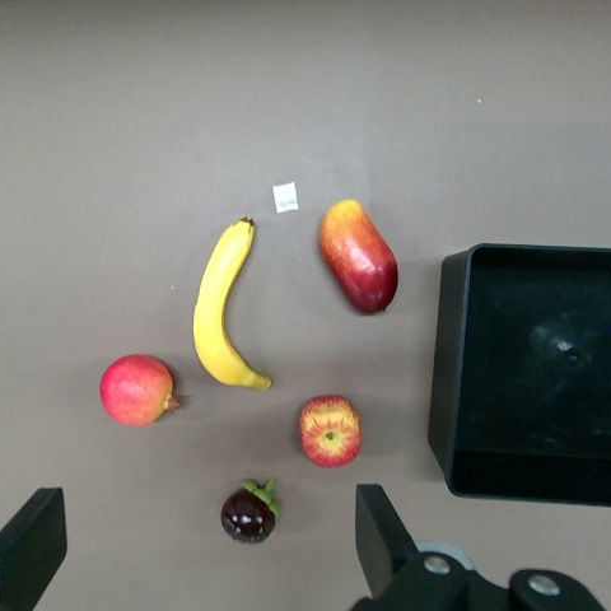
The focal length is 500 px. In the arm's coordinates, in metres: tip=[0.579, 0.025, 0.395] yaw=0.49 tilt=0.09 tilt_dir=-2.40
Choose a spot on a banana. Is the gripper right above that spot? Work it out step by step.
Banana: pixel (219, 357)
Going straight down, the gripper lands at: (265, 326)
Error right in the picture: about -0.049 m
Error up in the picture: about -0.028 m
Picture right, in the arm's axes = (cos(yaw), sin(yaw)) = (cos(0.49), sin(0.49)) = (0.882, 0.471)
Picture up, in the arm's axes = (-sin(yaw), cos(yaw)) = (-0.471, 0.882)
Move = error right * picture right + error up * picture up = -0.049 * (0.882, 0.471) + (-0.028) * (-0.471, 0.882) = (-0.030, -0.048) m
New position = tip + move = (0.579, 0.025) + (-0.030, -0.048) = (0.549, -0.023) m
Distance to move = sqrt((-0.030)^2 + (-0.048)^2) = 0.057 m
Lined up (within 0.02 m)? 0.057 >= 0.02, so no
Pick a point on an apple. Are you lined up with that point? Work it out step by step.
Apple: pixel (330, 419)
Going straight down, the gripper lands at: (265, 326)
Error right in the picture: about 0.067 m
Error up in the picture: about -0.087 m
Picture right, in the arm's axes = (cos(yaw), sin(yaw)) = (cos(0.49), sin(0.49)) = (0.882, 0.471)
Picture up, in the arm's axes = (-sin(yaw), cos(yaw)) = (-0.471, 0.882)
Move = error right * picture right + error up * picture up = 0.067 * (0.882, 0.471) + (-0.087) * (-0.471, 0.882) = (0.100, -0.045) m
New position = tip + move = (0.579, 0.025) + (0.100, -0.045) = (0.679, -0.020) m
Distance to move = sqrt(0.100^2 + (-0.045)^2) = 0.110 m
Lined up (within 0.02 m)? 0.110 >= 0.02, so no
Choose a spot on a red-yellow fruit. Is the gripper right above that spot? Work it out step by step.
Red-yellow fruit: pixel (358, 255)
Going straight down, the gripper lands at: (265, 326)
Error right in the picture: about 0.096 m
Error up in the picture: about 0.079 m
Picture right, in the arm's axes = (cos(yaw), sin(yaw)) = (cos(0.49), sin(0.49)) = (0.882, 0.471)
Picture up, in the arm's axes = (-sin(yaw), cos(yaw)) = (-0.471, 0.882)
Move = error right * picture right + error up * picture up = 0.096 * (0.882, 0.471) + 0.079 * (-0.471, 0.882) = (0.047, 0.115) m
New position = tip + move = (0.579, 0.025) + (0.047, 0.115) = (0.626, 0.140) m
Distance to move = sqrt(0.047^2 + 0.115^2) = 0.124 m
Lined up (within 0.02 m)? 0.124 >= 0.02, so no
